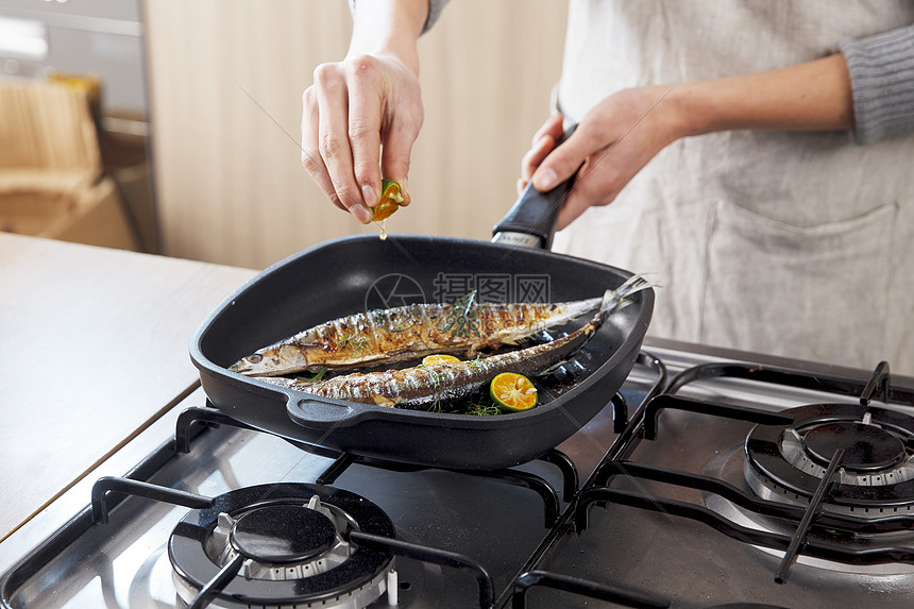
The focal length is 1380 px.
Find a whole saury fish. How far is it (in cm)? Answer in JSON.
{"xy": [464, 371], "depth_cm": 93.9}
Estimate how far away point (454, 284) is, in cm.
105.7
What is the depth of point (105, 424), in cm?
95.5
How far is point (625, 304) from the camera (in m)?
0.97
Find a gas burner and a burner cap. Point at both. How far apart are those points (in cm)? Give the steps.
Gas burner: pixel (283, 547), depth ≈ 76.2 cm
Burner cap: pixel (283, 534), depth ≈ 77.2 cm
Difference in the image plane ≈ 0.6 cm
Depth difference = 77.2 - 76.2 = 1.0 cm
Straight-line distance = √(difference in the image plane² + depth difference²) = √(0.6² + 1.0²) = 1.2 cm
